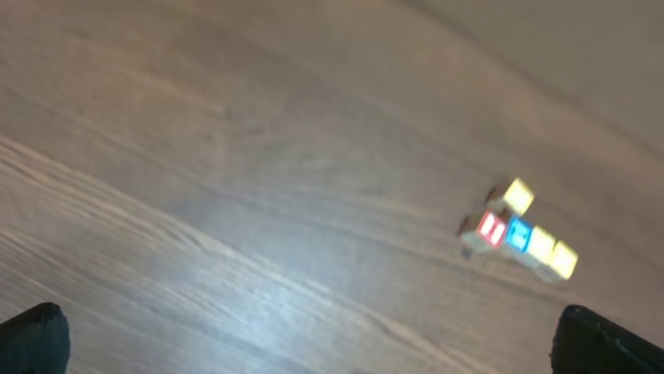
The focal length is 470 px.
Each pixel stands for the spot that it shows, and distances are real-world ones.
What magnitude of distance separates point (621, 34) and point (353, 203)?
36.0 cm

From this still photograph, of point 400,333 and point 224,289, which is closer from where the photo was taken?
point 224,289

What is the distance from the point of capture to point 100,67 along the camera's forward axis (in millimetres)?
422

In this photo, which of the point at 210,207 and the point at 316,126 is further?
the point at 316,126

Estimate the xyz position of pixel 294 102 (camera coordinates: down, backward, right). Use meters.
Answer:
(-0.090, -0.490, -0.040)

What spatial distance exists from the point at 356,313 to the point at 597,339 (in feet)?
1.255

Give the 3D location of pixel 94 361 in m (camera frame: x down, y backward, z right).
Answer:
(0.138, -0.360, -0.187)

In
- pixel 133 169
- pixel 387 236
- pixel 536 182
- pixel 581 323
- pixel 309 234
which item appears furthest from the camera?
pixel 536 182

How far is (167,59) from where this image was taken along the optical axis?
450 mm

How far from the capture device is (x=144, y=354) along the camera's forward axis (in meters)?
0.374

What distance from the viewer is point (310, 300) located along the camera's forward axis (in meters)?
0.438

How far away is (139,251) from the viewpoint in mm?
393

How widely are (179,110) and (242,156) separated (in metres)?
0.075

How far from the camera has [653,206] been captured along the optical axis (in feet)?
2.129

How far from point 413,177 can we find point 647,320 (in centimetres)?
34.7

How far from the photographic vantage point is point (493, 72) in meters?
0.609

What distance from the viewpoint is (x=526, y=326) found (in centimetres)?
52.1

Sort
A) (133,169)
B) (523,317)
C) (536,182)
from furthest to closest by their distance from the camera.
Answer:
(536,182)
(523,317)
(133,169)

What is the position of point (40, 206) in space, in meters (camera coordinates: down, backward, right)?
(0.016, -0.374, -0.244)

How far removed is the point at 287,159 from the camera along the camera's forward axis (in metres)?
0.468

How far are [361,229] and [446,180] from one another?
4.89 inches

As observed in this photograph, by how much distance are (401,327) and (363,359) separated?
51 mm

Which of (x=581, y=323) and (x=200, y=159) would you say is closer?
(x=581, y=323)
